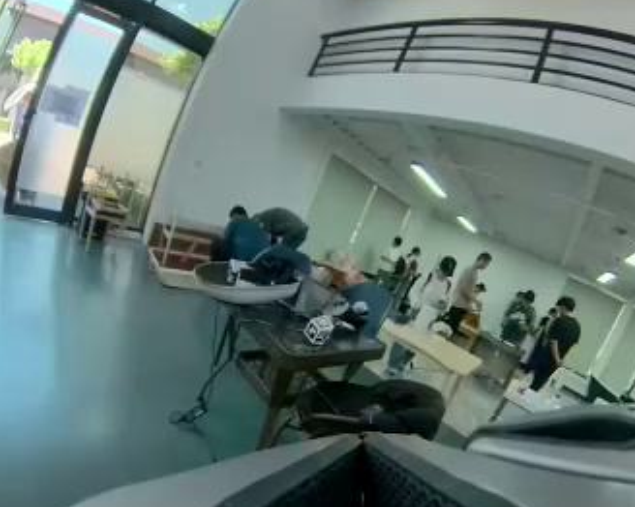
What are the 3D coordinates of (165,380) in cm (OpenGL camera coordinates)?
(-85.0, -66.7, -145.8)

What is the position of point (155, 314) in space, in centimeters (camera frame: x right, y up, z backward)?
(-122.0, -42.9, -207.9)

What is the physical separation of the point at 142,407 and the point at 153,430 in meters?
0.155

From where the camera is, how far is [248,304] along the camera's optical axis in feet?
4.183

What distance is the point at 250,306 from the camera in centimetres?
128.3

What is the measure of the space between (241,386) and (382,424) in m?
1.064

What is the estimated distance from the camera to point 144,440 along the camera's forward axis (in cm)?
103.9

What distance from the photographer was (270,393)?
1151mm

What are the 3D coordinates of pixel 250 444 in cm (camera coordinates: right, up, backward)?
(-34.7, -90.0, -123.5)

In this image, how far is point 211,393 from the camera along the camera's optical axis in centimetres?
149.7

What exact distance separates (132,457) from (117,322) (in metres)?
1.090

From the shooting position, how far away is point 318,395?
1.091 meters

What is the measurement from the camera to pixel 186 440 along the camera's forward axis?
1128 millimetres

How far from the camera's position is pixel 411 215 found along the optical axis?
202.65 inches

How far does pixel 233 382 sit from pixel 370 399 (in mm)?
932

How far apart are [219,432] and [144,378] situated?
0.523 m

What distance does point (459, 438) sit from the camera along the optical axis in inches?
74.17
